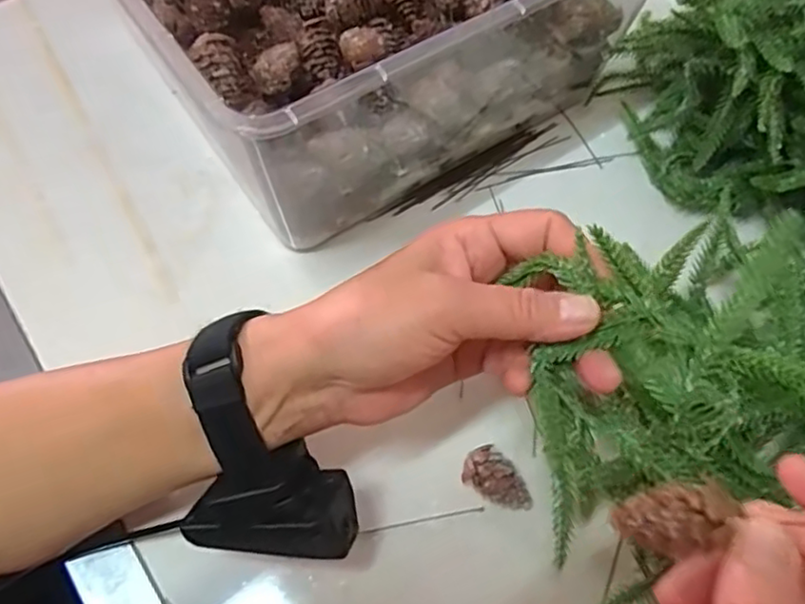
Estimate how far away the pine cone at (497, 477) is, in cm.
32.7
